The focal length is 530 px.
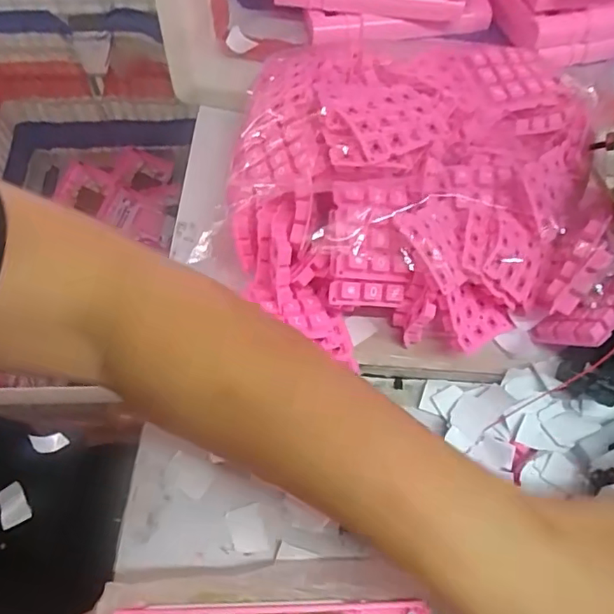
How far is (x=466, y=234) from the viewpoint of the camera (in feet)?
1.128

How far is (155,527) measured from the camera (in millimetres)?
310

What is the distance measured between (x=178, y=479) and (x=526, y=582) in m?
0.210

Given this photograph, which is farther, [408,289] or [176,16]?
[176,16]

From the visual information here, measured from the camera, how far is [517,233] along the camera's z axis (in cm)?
35.3

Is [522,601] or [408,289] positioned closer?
[522,601]

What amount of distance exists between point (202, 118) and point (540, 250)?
313mm

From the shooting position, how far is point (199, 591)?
0.261 m

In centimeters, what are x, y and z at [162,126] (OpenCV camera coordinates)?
(-34.5, -41.8, 127.9)

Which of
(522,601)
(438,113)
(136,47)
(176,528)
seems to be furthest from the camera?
(136,47)

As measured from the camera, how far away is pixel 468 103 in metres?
0.379

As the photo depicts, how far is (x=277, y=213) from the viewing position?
34.7 cm

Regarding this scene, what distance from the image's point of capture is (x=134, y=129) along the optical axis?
1.296 metres

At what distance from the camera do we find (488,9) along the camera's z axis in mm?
503

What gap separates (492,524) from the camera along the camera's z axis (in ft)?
0.667

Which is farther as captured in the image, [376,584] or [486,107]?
[486,107]

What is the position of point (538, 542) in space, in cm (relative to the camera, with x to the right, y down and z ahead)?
(8.9, 9.2, 20.3)

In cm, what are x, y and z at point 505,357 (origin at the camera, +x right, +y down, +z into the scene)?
(13.5, 3.7, 36.9)

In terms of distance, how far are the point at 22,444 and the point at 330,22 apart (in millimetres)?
453

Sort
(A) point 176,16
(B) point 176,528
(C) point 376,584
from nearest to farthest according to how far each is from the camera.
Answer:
(C) point 376,584
(B) point 176,528
(A) point 176,16

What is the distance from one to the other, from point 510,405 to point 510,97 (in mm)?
206

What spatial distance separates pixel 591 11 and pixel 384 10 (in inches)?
6.48

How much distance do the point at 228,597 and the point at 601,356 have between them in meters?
0.262
